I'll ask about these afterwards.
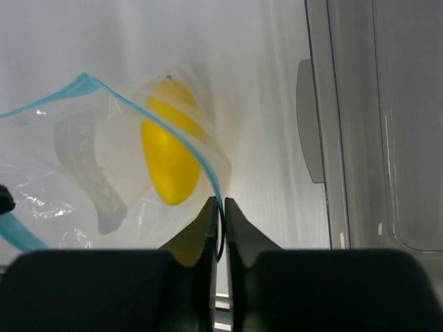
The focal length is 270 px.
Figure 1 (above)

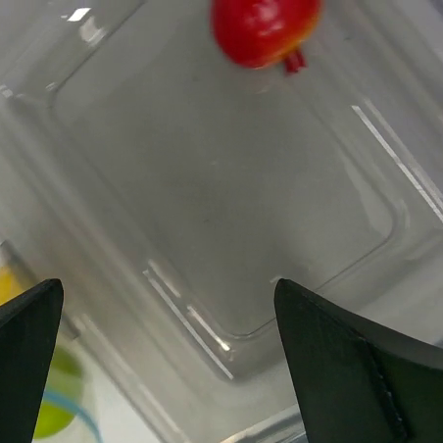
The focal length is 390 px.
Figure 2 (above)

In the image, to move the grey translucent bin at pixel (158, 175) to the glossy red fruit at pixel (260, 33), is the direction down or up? Up.
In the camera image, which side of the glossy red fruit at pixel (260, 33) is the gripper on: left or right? Left.
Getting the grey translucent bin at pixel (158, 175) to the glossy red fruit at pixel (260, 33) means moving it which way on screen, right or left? Right.
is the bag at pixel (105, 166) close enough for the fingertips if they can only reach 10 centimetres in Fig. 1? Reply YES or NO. NO.
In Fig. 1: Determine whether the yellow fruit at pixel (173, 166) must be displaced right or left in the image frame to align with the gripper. Right.
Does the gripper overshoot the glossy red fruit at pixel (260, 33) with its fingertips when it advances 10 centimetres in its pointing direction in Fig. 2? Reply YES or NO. NO.
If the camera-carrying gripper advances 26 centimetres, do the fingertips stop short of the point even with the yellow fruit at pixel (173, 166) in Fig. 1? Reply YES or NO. NO.
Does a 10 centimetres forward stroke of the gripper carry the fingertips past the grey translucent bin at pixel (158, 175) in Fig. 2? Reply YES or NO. NO.
